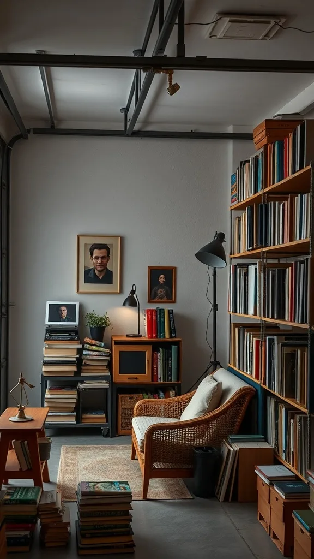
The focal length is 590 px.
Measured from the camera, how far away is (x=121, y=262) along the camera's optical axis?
21.1 feet

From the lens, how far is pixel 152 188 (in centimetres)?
649

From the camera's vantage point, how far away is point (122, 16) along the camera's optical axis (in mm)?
3799

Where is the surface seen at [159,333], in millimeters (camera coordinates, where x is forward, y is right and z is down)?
(6148, 31, 568)

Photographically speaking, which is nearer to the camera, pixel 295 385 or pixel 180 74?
pixel 295 385

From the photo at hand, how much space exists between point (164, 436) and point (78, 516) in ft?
3.25

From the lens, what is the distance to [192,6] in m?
3.67

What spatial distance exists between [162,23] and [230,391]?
8.97 feet

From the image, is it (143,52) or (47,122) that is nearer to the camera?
(143,52)

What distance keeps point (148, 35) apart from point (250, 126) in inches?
106

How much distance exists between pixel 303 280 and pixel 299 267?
0.36ft

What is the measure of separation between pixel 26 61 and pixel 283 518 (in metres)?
3.04

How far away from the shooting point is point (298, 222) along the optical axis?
148 inches

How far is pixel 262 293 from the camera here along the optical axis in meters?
4.38

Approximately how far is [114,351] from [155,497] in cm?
194

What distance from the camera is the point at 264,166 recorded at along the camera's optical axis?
14.5 feet

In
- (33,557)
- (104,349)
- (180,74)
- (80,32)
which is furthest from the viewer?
(104,349)

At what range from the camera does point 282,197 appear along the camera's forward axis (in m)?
4.59

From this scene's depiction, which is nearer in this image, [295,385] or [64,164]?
[295,385]

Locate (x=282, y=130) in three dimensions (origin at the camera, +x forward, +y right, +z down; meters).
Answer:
(4.49, 0.96, -1.14)

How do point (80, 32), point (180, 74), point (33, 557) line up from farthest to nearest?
point (180, 74) → point (80, 32) → point (33, 557)

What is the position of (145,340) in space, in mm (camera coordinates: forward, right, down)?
(6039, -121, 631)

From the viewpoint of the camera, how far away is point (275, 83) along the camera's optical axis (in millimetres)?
5012
